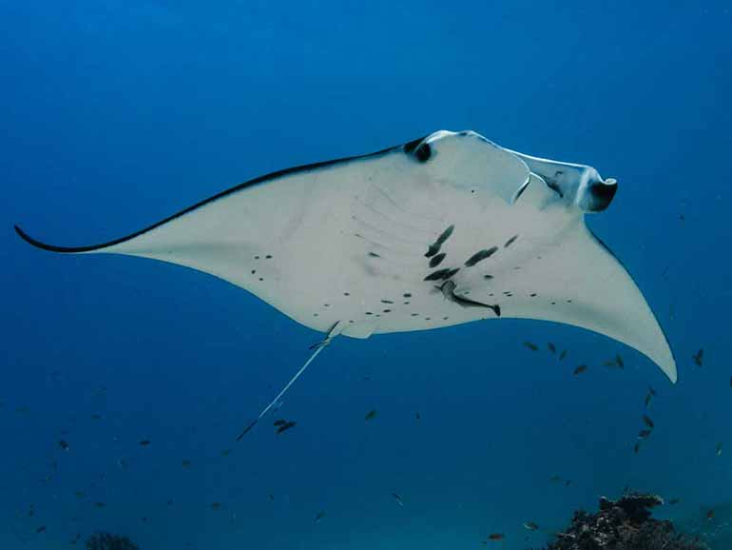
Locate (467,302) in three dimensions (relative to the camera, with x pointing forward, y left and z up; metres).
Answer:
(2.97, -0.57, -0.15)

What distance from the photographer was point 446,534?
24859 millimetres

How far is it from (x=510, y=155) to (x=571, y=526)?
14.6 ft

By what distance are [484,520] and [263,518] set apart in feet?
32.7

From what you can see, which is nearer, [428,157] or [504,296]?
[428,157]

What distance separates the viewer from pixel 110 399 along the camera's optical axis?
60.8ft

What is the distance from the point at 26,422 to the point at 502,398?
56.5 ft

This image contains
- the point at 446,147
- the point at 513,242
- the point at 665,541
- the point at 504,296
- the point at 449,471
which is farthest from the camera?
the point at 449,471

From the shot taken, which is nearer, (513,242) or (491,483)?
(513,242)

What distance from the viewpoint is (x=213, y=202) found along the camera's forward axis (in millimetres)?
2604

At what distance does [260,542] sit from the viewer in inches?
902

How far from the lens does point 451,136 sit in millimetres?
2201

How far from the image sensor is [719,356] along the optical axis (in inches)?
661

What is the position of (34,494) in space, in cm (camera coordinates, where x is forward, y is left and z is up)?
(1994, 1261, -834)

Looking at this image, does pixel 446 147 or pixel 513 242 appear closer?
pixel 446 147

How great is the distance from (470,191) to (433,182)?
0.18 meters

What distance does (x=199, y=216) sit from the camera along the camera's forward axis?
8.80 ft

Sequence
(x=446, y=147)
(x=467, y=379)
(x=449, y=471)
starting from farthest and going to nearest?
(x=449, y=471), (x=467, y=379), (x=446, y=147)

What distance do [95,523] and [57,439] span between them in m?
3.72

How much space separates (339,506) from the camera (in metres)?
23.0

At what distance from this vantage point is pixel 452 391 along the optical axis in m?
19.1

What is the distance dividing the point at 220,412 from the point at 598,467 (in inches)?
591

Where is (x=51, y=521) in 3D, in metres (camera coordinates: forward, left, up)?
(20.52, 12.31, -9.67)
